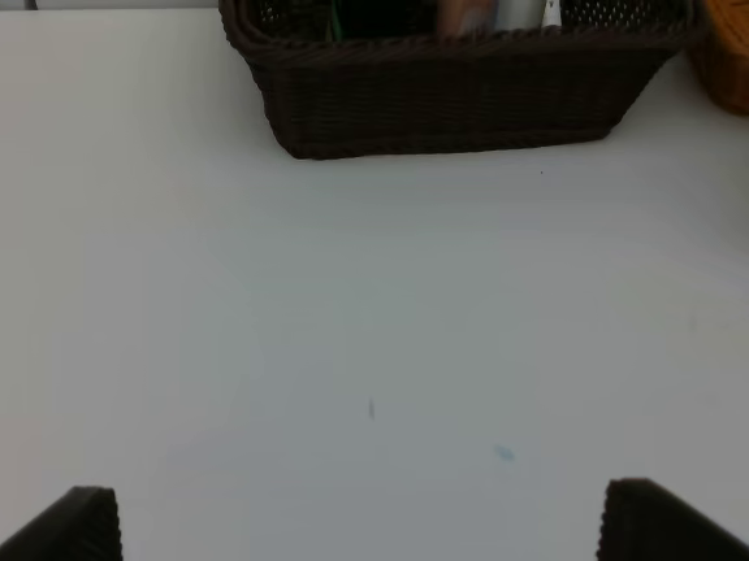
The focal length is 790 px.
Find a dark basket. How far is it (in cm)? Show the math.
Position in the image: (418, 94)
Endpoints: (255, 79), (649, 79)
Span in the image = 649 - 255 = 394 px
True span ≈ 24.6 cm
Depth = focal length * true span / span in the image = 790 * 24.6 / 394 = 49.3 cm
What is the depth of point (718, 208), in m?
0.522
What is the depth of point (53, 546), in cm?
9.9
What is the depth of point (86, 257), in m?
0.472
